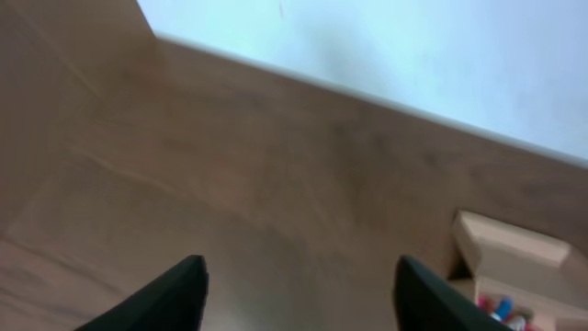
point column 383, row 102 depth from viewpoint (centimetres): 68
point column 356, row 195 / point column 372, row 114 distance (centimetres): 20
point column 356, row 195 range from camera (centimetres): 59
point column 539, row 115 depth (from camera) (centimetres): 56
point column 383, row 164 camera range (centimetres): 62
Distance (point column 310, row 22, point column 383, row 164) (centimetres): 32
closer to viewer point column 372, row 114 vs point column 310, row 22: point column 310, row 22
